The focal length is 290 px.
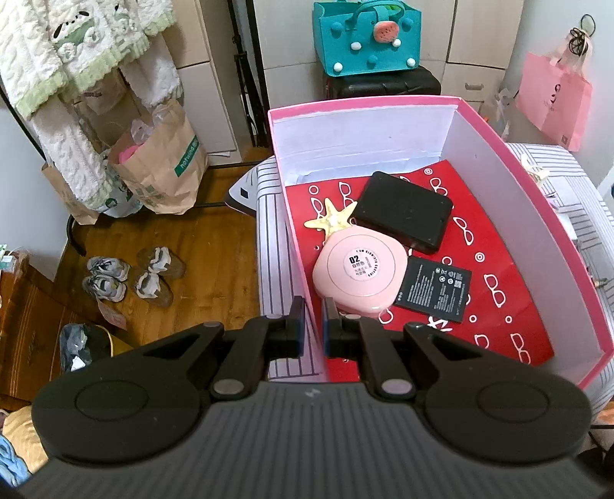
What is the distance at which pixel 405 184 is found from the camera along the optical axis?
0.277 m

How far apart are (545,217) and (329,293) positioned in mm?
195

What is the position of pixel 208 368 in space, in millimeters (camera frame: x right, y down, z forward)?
(-29, 38, 72)

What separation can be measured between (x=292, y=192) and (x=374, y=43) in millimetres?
643

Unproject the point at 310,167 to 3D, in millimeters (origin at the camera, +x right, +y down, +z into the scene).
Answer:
(-1, -74, 300)

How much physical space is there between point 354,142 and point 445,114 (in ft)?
0.358

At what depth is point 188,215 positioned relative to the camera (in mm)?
1182

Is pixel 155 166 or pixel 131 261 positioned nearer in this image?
pixel 155 166

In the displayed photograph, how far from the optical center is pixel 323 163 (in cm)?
29.7

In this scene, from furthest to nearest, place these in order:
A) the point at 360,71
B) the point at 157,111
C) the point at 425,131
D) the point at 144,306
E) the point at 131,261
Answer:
the point at 131,261
the point at 144,306
the point at 157,111
the point at 360,71
the point at 425,131

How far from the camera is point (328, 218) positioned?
10.79 inches

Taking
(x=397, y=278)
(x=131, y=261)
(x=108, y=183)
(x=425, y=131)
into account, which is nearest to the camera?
(x=397, y=278)

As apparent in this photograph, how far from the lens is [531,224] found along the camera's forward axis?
0.645 feet

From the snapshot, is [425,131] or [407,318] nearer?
[407,318]

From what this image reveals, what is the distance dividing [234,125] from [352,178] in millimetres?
1025

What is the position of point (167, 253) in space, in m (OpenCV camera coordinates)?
(-0.557, 0.068, 1.010)

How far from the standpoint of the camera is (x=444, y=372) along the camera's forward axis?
60 millimetres

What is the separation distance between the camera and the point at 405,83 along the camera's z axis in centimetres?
73.9

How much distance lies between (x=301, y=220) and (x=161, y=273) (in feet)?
3.031

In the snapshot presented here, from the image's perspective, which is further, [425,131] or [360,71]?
[360,71]

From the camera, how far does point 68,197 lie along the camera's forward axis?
0.857m

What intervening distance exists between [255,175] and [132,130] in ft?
2.460

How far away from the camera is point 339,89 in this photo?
74.8 cm
